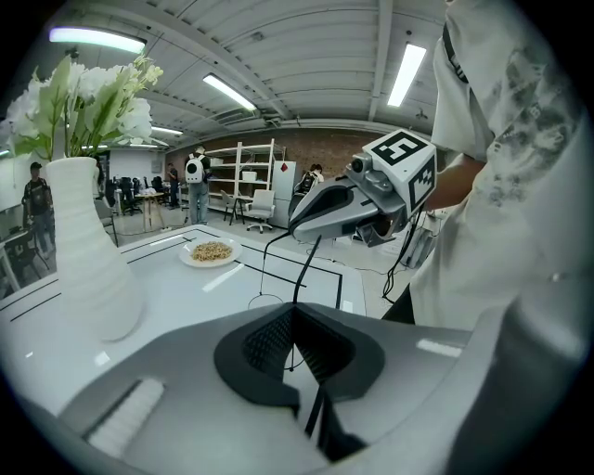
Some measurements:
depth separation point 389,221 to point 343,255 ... 213 centimetres.
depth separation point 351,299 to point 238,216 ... 337 centimetres.
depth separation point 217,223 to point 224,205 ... 87 centimetres.
